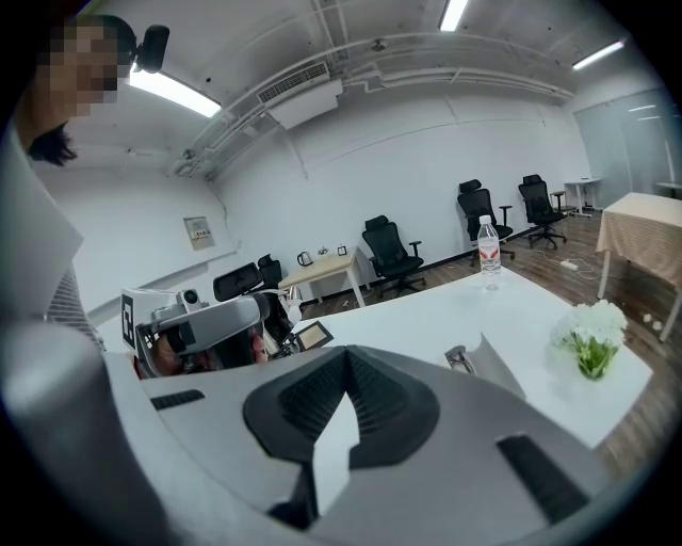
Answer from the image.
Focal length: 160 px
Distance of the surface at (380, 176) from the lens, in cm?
208.3 cm
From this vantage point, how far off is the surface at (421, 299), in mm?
524 mm
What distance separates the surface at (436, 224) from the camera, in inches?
84.8 in
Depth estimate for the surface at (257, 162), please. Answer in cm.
220.5 cm
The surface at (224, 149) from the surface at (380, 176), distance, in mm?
2722 mm
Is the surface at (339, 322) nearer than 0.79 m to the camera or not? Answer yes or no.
yes
